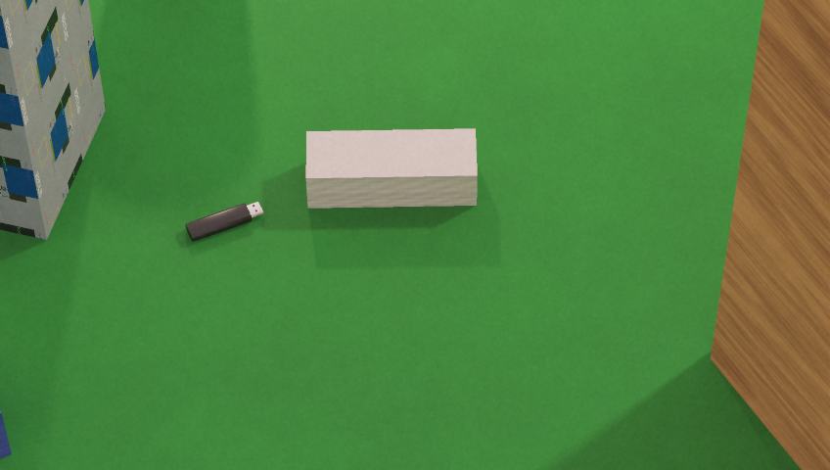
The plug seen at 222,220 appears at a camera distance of 131 cm.
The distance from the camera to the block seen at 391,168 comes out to 131 cm.
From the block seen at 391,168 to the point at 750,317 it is 21 cm.
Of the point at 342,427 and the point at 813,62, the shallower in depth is the point at 813,62.
